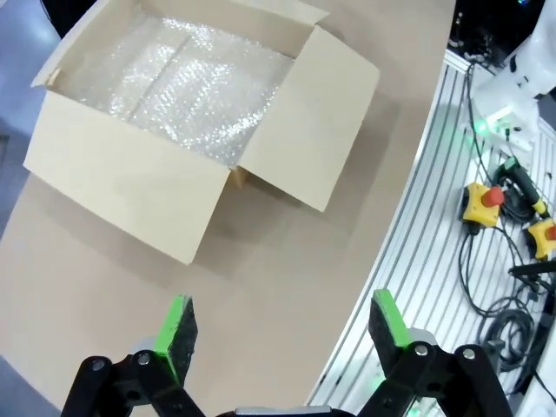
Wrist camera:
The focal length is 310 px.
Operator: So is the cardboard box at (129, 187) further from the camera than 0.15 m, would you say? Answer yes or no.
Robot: Yes.
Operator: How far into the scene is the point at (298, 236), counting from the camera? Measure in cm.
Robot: Around 45.4 cm.
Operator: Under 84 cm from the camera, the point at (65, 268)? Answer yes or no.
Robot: Yes.
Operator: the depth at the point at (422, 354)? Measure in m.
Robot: Around 0.102 m.
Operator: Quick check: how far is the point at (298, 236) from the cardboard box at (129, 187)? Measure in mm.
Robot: Around 244 mm.
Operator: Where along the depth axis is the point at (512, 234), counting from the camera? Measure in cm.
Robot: Around 66.4 cm.
